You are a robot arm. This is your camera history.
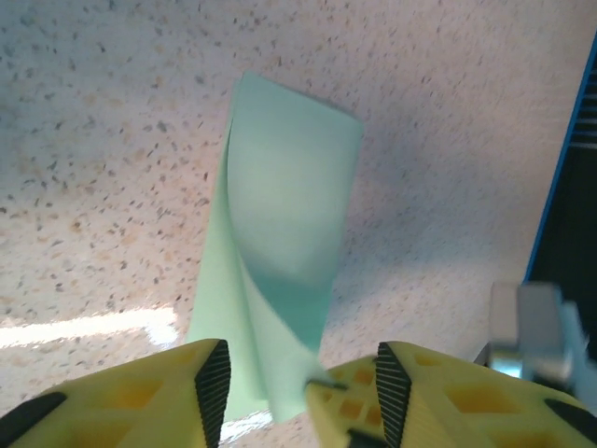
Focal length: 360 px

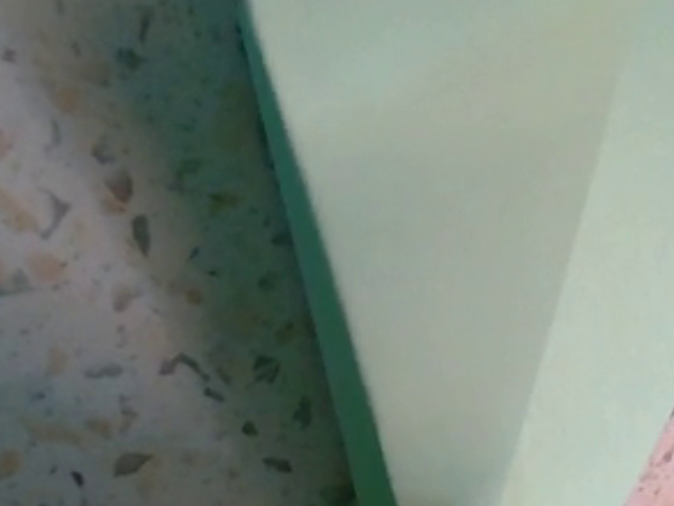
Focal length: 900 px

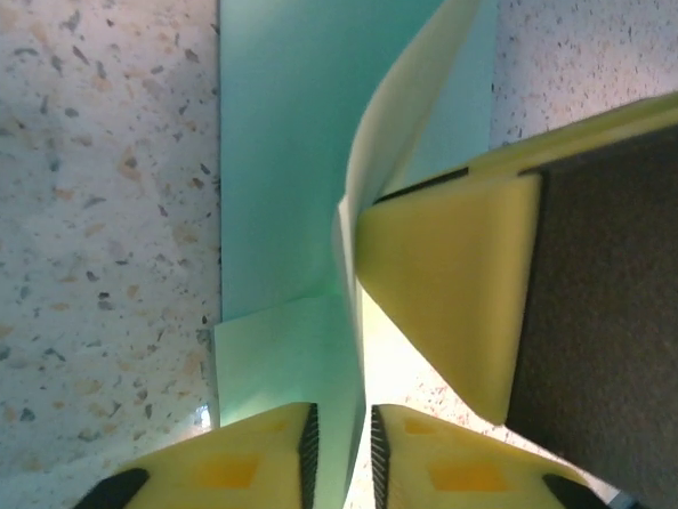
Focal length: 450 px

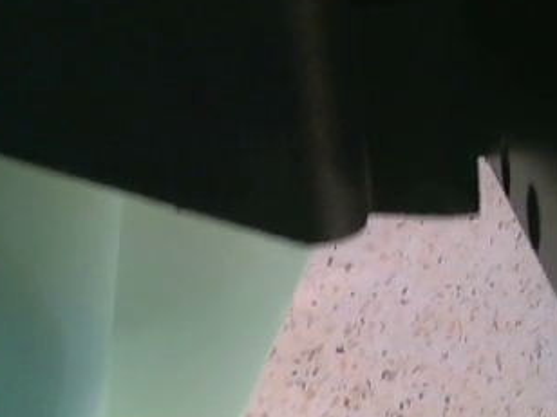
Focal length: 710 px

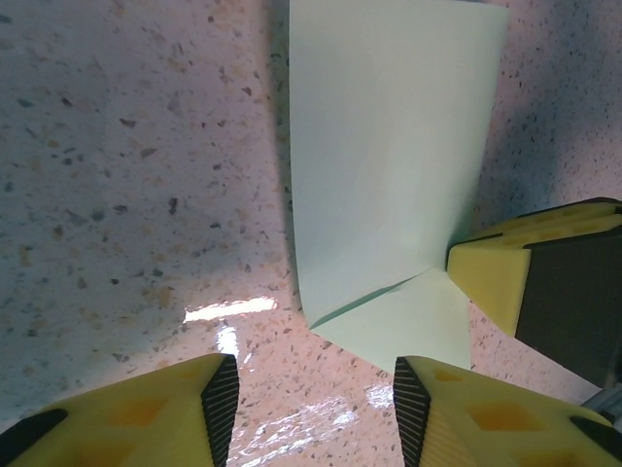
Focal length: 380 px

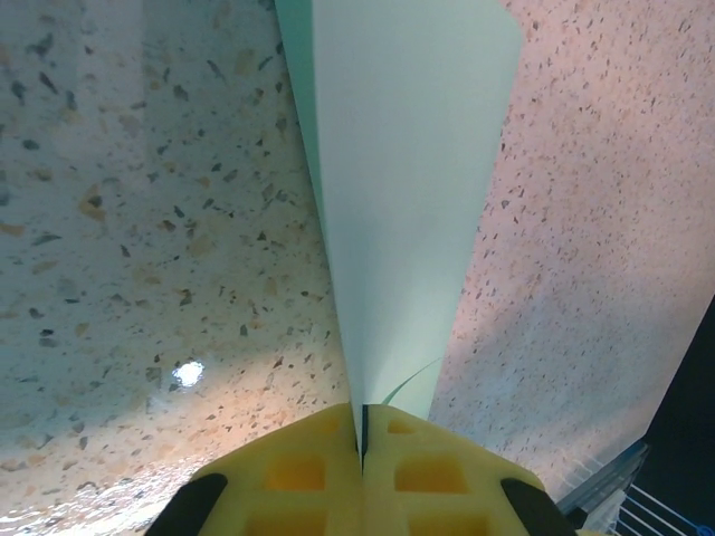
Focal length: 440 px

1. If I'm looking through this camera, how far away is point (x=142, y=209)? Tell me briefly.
Looks like 7.8 centimeters.
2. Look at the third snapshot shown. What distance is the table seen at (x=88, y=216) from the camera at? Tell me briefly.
7.8 centimeters.
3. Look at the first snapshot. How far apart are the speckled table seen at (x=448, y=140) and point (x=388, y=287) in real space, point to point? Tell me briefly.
Somewhere around 13.5 centimeters.
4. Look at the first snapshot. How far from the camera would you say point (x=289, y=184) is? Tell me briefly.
Depth: 20.4 centimeters.
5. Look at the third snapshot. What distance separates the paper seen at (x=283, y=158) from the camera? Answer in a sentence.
The paper seen at (x=283, y=158) sits about 10.1 centimeters away.
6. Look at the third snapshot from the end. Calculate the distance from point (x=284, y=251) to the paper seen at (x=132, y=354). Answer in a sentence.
I get 4.0 centimeters.
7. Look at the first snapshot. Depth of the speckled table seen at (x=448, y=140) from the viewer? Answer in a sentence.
It's 30.7 centimeters away.
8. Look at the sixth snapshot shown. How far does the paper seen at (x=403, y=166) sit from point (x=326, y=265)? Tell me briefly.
Close to 3.3 centimeters.
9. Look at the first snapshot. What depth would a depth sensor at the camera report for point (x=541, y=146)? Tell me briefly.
Roughly 46.6 centimeters from the viewpoint.
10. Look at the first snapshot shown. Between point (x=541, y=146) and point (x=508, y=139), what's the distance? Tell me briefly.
roughly 11.3 centimeters
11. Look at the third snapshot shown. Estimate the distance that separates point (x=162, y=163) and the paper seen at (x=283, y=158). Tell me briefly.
Just about 2.7 centimeters.
